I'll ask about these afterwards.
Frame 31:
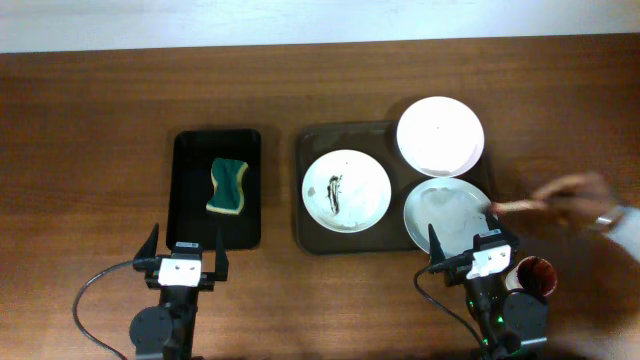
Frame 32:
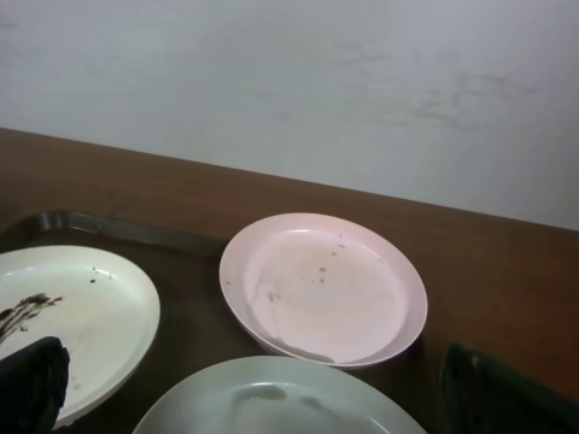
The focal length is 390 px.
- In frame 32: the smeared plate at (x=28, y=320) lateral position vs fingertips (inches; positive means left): 7.1
